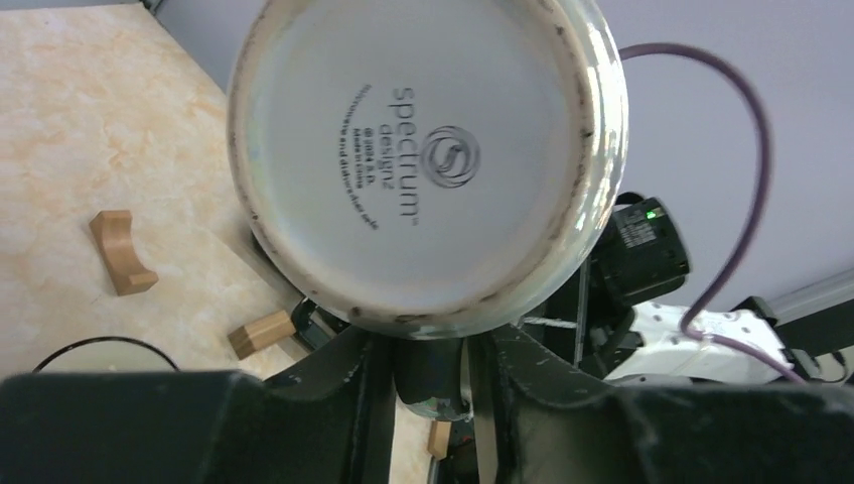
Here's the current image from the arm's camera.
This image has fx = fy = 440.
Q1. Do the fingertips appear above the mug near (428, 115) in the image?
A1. no

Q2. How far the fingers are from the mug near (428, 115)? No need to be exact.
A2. roughly 7 centimetres

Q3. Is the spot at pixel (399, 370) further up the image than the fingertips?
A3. no

